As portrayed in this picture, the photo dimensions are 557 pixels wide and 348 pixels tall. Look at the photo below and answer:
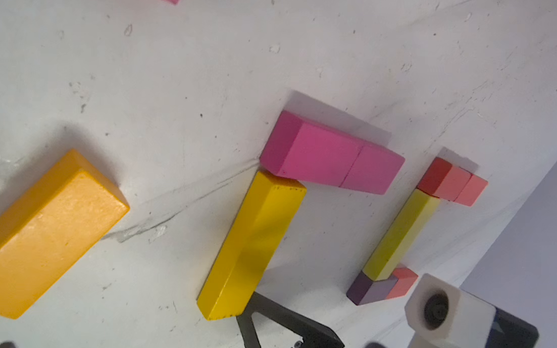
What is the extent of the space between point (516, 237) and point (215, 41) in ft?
2.424

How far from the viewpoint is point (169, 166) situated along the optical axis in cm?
14.3

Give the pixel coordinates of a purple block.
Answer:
(370, 289)

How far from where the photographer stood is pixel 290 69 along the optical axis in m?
0.164

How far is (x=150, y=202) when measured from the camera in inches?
5.70

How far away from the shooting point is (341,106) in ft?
0.672

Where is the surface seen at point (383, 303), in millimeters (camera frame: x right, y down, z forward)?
(121, 148, 464)

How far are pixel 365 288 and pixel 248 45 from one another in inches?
10.91

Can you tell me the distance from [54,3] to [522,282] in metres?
0.813

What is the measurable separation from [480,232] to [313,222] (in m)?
0.436

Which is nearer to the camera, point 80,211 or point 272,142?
point 80,211

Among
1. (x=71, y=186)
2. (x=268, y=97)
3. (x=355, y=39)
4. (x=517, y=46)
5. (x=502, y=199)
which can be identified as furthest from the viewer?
(x=502, y=199)

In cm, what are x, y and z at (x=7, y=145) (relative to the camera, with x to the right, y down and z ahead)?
(-8.8, -0.9, 9.4)

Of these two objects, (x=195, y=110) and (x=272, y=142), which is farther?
(x=272, y=142)

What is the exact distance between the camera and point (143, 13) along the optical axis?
4.15 inches

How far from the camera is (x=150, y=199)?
14.4 cm

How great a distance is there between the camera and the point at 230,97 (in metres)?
0.147

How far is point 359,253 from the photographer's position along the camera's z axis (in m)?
0.335
